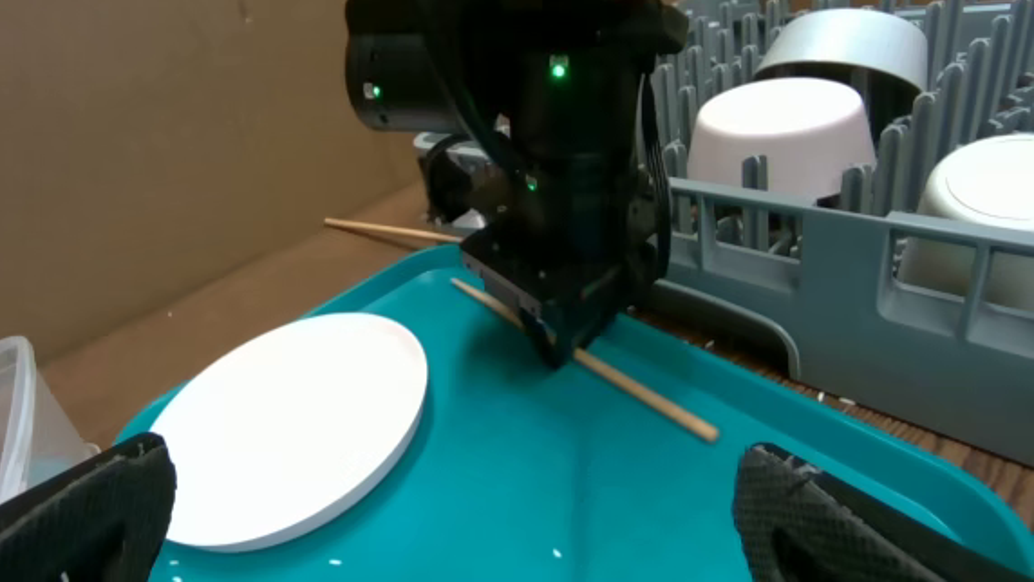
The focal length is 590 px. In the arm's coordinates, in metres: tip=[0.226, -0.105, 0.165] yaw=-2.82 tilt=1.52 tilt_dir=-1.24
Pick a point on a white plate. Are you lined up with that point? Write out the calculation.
White plate: pixel (284, 429)
Spot straight below the gripper: below the image
Gap right in the image ≈ -0.151 m
Gap up in the image ≈ 0.200 m
Image right, in the arm's axes = (cos(yaw), sin(yaw)) = (cos(-2.82), sin(-2.82)) = (-0.949, -0.316)
Image up, in the arm's axes = (-sin(yaw), cos(yaw)) = (0.316, -0.949)
Move = gap right · image right + gap up · image up = -0.151 · (-0.949, -0.316) + 0.200 · (0.316, -0.949) = (0.206, -0.142) m
Target = tip + move = (0.226, -0.105) + (0.206, -0.142) = (0.432, -0.247) m
Length of the move = √(0.206² + (-0.142)²) = 0.250 m
Lined up (within 0.02 m)? 0.250 ≥ 0.02, so no
